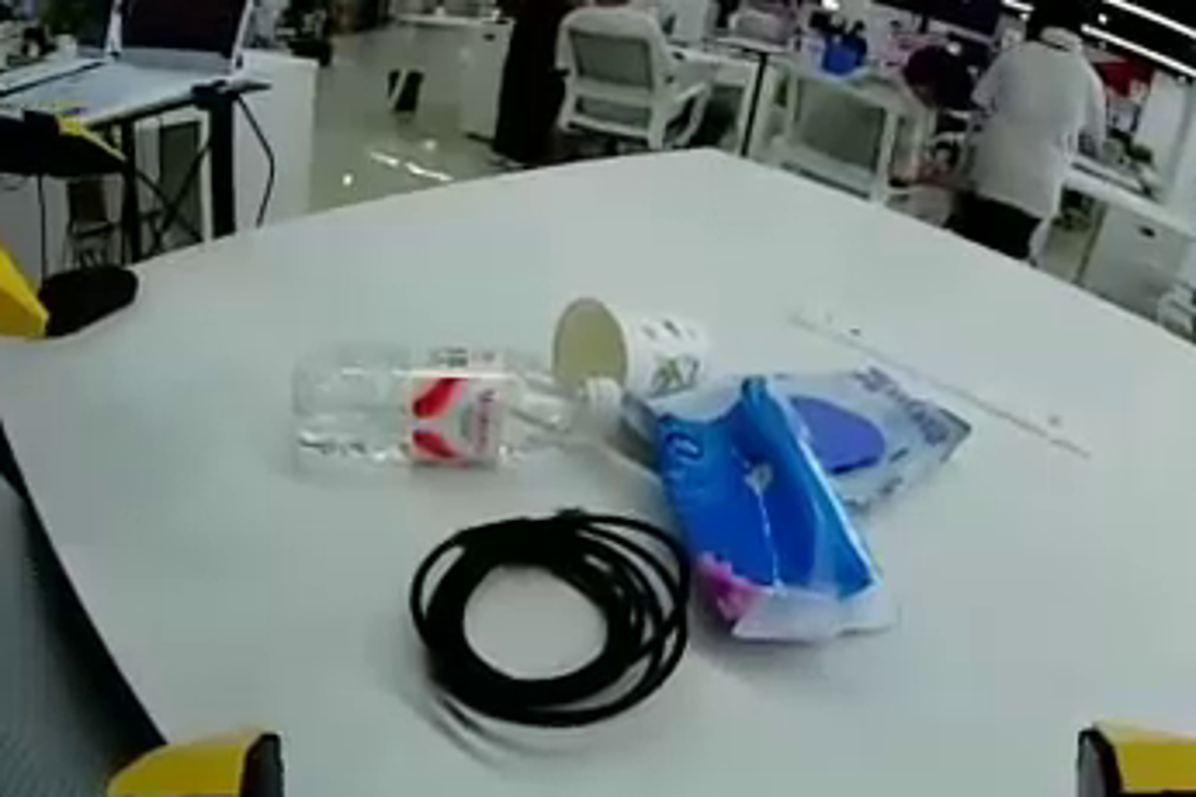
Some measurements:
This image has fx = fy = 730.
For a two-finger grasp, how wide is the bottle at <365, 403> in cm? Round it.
6 cm

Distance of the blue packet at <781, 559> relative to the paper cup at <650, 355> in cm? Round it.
16 cm

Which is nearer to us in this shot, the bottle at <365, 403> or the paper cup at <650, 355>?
The bottle

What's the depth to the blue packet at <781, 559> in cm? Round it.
32 cm

